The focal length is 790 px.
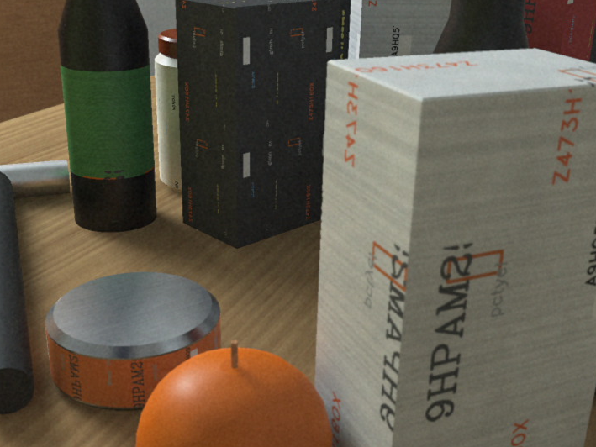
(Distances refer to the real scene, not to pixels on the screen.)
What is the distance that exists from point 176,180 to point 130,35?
143 millimetres

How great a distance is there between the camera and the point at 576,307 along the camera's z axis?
276 millimetres

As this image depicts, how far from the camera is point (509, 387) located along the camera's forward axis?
0.907 feet

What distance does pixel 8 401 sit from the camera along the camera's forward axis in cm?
36.0

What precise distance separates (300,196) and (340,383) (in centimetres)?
28.9

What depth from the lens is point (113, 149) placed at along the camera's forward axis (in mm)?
540

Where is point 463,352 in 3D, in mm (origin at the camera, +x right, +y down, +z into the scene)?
(55, 43, 260)

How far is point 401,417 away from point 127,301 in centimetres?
18.2

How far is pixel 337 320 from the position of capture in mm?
289

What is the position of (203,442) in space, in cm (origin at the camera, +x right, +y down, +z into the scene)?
(-3.2, 7.3, 26.1)

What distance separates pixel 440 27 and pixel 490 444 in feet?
1.269

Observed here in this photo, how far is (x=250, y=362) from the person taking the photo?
0.285 meters

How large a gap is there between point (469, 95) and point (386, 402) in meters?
0.105

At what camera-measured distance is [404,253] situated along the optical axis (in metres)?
0.237

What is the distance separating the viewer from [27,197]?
62.3 cm

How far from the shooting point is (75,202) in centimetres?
56.8

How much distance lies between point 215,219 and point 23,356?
205 mm

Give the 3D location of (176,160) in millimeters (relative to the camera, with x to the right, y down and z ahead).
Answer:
(-96, -50, 624)
